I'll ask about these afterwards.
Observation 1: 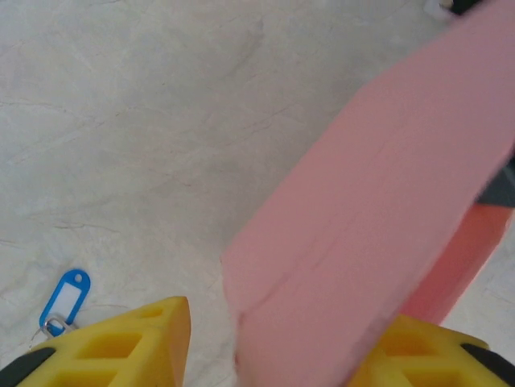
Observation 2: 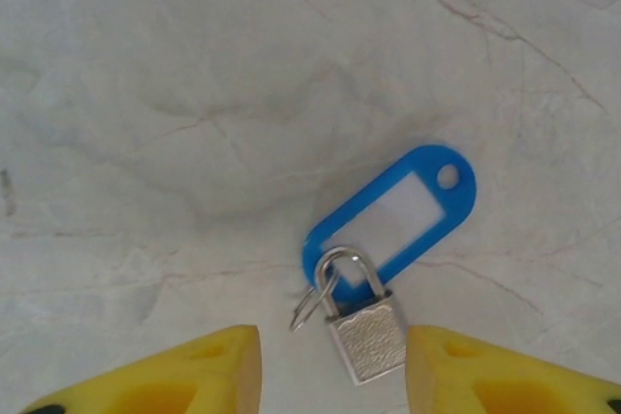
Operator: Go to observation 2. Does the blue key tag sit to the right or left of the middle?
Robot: right
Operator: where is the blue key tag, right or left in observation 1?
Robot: left
